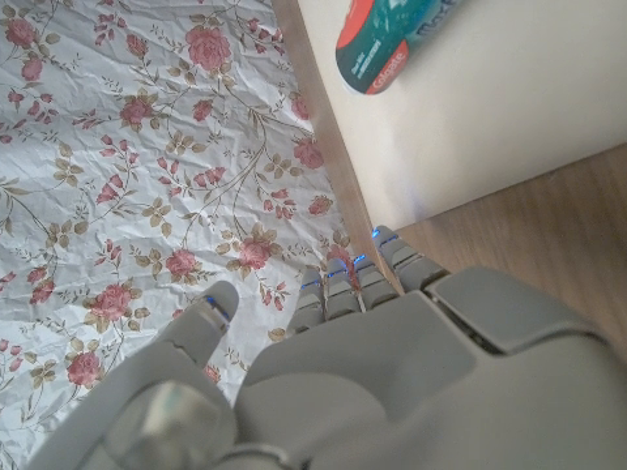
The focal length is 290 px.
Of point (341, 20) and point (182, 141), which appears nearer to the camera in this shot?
point (341, 20)

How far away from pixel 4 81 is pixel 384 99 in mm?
726

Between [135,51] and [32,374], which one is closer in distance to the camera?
[32,374]

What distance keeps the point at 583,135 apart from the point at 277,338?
48.2 cm

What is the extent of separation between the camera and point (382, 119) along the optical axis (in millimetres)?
219

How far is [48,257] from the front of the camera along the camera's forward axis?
1.700 ft

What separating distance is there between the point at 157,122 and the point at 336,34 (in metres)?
0.431

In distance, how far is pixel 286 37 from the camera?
1.827 feet

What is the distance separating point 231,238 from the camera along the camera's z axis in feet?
1.731

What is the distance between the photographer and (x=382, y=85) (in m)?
0.154

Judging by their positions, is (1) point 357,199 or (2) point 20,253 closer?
(1) point 357,199

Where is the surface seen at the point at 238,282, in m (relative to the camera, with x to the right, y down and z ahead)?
(-0.128, 0.076, 0.515)

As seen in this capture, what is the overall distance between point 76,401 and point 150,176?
35.1 centimetres

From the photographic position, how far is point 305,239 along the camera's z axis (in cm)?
54.2

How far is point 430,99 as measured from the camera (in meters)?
0.155

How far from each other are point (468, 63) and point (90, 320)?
1.952ft

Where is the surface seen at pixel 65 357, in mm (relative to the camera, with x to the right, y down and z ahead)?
(-396, 181, 493)

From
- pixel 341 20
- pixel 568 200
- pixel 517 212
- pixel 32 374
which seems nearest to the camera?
pixel 568 200

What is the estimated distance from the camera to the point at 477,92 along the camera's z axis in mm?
121

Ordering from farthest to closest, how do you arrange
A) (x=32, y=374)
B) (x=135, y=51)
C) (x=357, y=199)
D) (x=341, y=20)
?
(x=135, y=51)
(x=32, y=374)
(x=357, y=199)
(x=341, y=20)

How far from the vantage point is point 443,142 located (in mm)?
156

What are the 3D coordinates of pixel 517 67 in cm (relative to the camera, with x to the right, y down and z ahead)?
(7.3, -5.5, 10.0)

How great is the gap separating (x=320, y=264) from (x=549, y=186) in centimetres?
44.3
